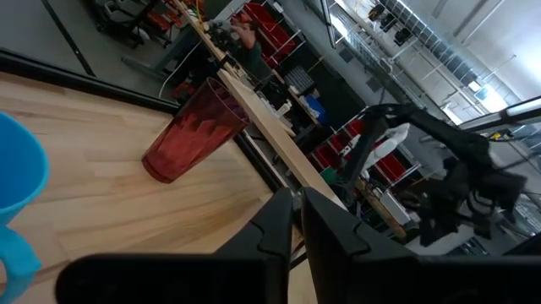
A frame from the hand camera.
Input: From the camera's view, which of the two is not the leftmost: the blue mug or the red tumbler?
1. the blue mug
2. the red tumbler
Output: 2
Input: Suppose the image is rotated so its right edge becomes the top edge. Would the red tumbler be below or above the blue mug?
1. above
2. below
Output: 1
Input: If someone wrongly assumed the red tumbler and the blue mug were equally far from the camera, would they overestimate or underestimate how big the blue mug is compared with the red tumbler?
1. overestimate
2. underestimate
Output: 1
